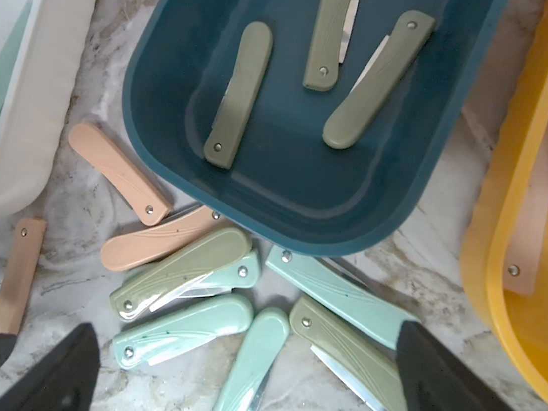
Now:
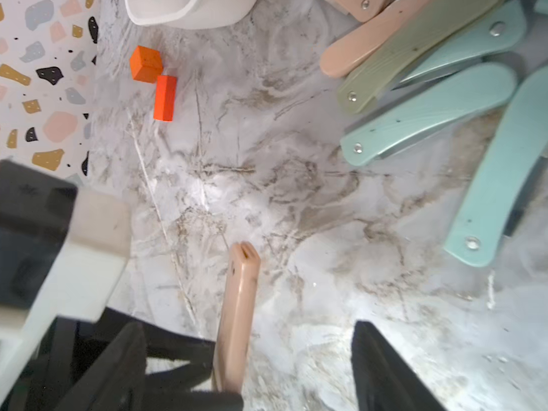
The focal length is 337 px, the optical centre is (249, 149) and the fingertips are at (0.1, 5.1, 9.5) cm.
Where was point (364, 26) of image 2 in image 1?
[146, 231]
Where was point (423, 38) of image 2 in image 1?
[192, 271]
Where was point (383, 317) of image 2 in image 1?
out of view
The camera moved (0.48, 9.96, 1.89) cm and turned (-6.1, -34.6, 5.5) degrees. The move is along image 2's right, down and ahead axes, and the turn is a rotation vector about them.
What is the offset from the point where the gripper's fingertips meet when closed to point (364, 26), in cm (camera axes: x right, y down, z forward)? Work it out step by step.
Same point in image 1: (146, 231)
Lens distortion: small, but non-square pixels can throw off triangulation
Estimated depth ≈ 21.2 cm
Right of the camera ≈ 7.2 cm
Down from the camera ≈ -7.2 cm
Offset = (right, down, depth) − fingertips = (7.2, -7.2, 21.2) − (0.1, 5.1, 9.5) = (7.1, -12.3, 11.7) cm
Between the fingers? no
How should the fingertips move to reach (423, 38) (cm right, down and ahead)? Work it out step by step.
Same point in image 1: (192, 271)
Lens distortion: small, but non-square pixels can throw off triangulation
Estimated depth ≈ 17.8 cm
Right of the camera ≈ 9.2 cm
Down from the camera ≈ -5.5 cm
Offset = (right, down, depth) − fingertips = (9.2, -5.5, 17.8) − (0.1, 5.1, 9.5) = (9.1, -10.6, 8.3) cm
Between the fingers? no
